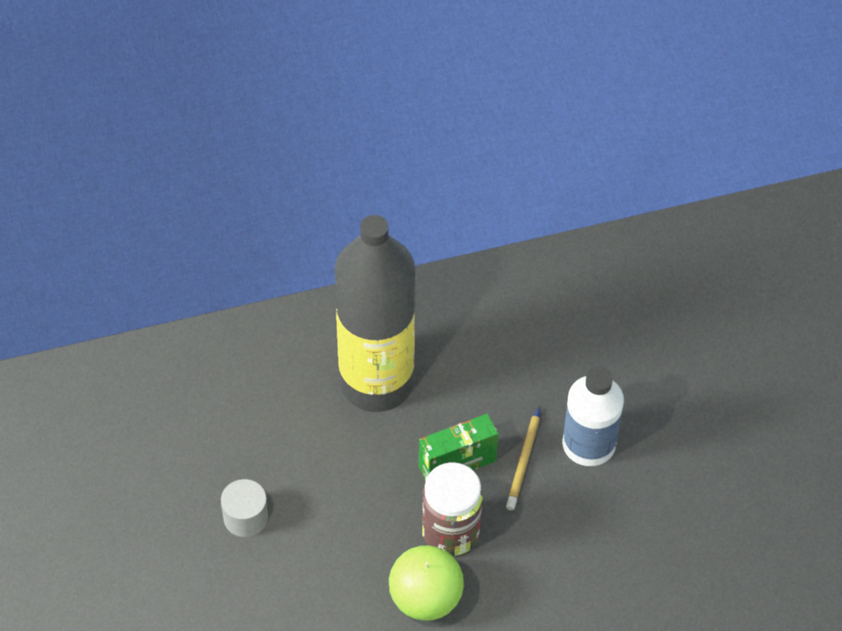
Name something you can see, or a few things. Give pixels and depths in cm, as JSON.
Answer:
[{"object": "jar", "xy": [452, 508], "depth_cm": 221.0}, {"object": "box", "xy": [460, 445], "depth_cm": 230.3}]

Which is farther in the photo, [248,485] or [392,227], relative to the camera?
[392,227]

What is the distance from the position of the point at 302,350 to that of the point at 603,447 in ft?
1.265

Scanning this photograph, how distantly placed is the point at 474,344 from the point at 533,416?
12.6cm

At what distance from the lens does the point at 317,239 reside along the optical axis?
11.247 ft

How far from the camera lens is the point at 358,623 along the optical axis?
225.3cm

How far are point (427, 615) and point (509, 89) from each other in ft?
5.192

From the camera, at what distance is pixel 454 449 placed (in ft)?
7.549

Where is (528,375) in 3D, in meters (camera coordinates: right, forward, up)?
(0.128, 2.433, -0.071)

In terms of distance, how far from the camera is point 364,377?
7.683 feet

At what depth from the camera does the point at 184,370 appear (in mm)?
2433

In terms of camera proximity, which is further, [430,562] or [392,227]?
[392,227]

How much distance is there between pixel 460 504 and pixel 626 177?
1.401 m

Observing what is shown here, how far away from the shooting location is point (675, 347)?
2.457m

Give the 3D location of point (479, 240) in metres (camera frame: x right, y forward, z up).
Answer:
(0.099, 3.430, 0.126)

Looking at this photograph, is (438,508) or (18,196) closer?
(438,508)

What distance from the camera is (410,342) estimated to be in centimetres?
232.2

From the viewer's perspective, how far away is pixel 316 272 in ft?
11.125
